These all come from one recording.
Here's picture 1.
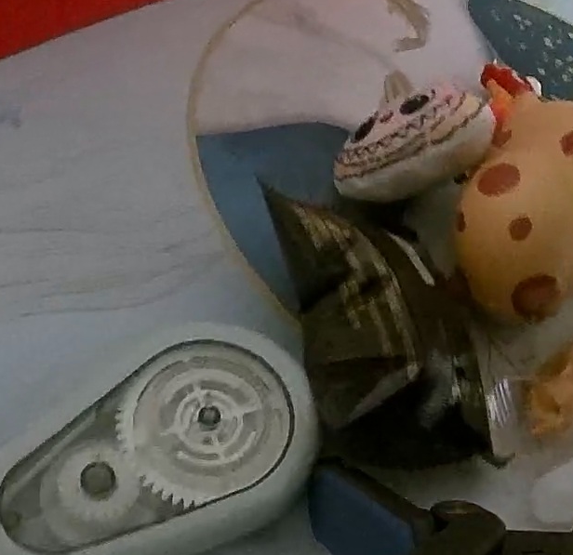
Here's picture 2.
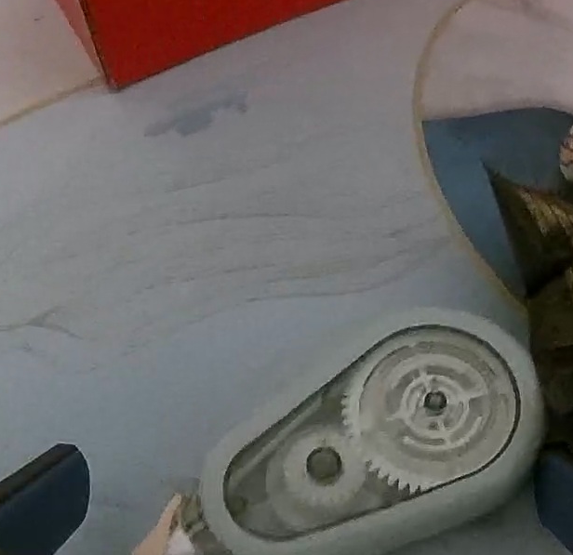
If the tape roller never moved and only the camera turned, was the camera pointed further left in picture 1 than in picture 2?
no
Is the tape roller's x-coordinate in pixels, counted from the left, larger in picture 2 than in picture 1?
yes
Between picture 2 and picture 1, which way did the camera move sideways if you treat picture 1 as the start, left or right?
left
